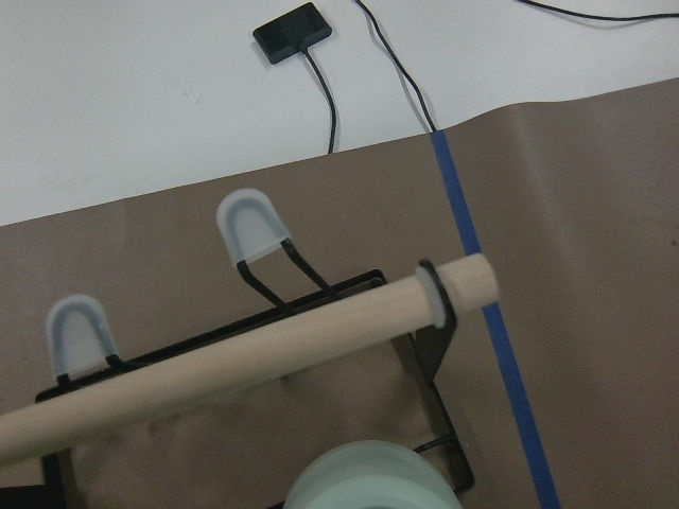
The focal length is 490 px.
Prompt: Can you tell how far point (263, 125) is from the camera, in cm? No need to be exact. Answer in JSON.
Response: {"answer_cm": 49}

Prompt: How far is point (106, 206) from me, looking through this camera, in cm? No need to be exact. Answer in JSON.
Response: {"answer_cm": 36}

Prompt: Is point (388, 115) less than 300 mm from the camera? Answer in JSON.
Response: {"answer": false}

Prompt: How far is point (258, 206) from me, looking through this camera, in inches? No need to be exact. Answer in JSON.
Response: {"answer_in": 7}

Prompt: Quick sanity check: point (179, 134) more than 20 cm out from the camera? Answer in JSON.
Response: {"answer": true}

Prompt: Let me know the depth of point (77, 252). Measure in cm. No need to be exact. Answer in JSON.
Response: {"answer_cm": 35}

